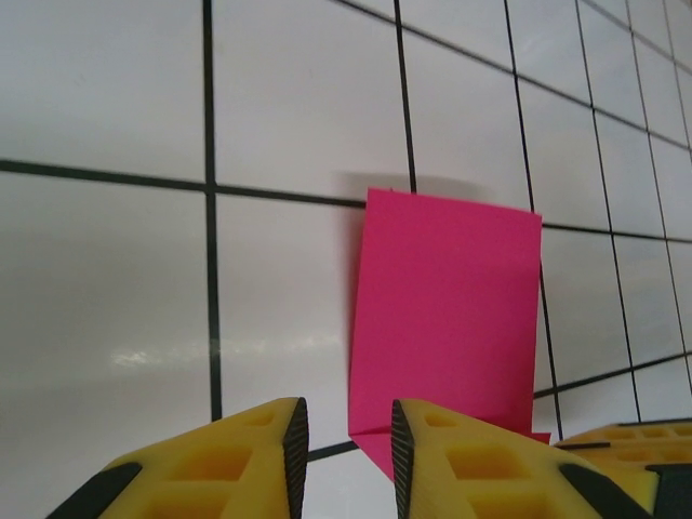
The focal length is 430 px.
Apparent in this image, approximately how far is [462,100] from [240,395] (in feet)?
0.64

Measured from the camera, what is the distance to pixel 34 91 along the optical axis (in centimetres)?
12.8

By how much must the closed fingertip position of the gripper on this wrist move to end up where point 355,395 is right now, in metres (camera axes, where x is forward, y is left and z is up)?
(0.080, -0.003, -0.020)

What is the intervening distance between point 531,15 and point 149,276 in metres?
0.31

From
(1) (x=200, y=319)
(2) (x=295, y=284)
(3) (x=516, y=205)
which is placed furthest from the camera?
(3) (x=516, y=205)

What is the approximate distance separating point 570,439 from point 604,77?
0.32 metres

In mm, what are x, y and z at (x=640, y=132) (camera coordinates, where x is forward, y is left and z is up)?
(380, -267, 116)

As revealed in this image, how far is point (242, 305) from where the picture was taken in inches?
6.07

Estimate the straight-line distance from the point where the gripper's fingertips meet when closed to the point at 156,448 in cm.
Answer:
4.0

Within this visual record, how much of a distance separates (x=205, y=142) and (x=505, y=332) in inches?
6.12

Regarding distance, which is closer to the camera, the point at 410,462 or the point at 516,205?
the point at 410,462

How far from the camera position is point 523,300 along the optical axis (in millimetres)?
203

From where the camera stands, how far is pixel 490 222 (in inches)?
7.55

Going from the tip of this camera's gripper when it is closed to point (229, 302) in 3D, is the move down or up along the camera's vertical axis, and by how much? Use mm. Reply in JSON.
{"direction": "up", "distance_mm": 20}

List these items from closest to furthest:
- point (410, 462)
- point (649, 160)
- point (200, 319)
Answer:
point (410, 462) → point (200, 319) → point (649, 160)

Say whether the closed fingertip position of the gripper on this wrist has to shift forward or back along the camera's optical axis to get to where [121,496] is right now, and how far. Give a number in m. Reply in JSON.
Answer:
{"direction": "back", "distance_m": 0.037}

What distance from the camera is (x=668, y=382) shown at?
337 millimetres

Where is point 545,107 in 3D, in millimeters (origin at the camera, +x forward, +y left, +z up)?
(292, -139, 106)

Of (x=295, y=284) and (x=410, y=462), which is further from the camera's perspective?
(x=295, y=284)

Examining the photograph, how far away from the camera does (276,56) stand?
0.582ft

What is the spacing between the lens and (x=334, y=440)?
0.546 ft

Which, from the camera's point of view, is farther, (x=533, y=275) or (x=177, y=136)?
(x=533, y=275)

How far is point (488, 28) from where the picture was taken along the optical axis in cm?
26.8

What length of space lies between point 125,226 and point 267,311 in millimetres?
56

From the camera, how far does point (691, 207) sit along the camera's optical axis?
16.63 inches

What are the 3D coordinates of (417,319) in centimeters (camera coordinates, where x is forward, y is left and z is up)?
(18.5, -3.2, -2.5)
